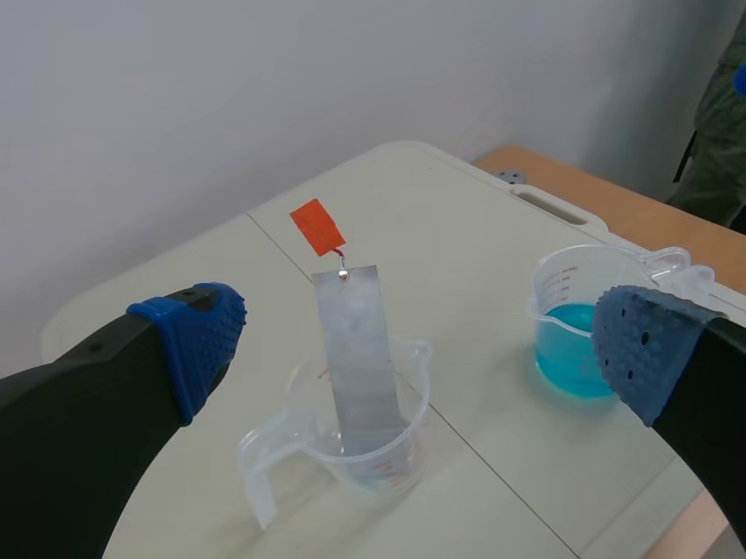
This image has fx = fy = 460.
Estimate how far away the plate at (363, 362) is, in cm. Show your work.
Actual size ~ 4.4 cm
Opposite edges: (328, 366), (391, 354)
Apparent size = sqrt((391 - 328)**2 + (366 - 354)**2) = 64 px
Distance = focal length * actual size / apparent size = 460 * 4.4 / 64 = 31.6 cm
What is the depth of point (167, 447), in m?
0.380
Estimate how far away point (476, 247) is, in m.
0.501
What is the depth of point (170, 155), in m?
0.655
